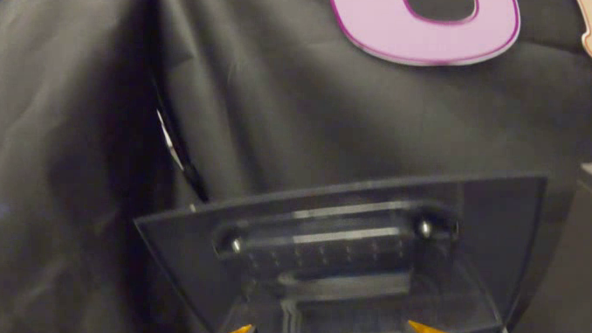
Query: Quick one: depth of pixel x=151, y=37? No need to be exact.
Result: 347 mm
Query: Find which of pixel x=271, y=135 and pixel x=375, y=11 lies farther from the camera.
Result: Pixel x=271, y=135
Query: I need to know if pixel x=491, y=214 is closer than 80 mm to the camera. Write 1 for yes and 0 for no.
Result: 0
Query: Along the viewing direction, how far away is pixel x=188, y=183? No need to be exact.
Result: 440 mm
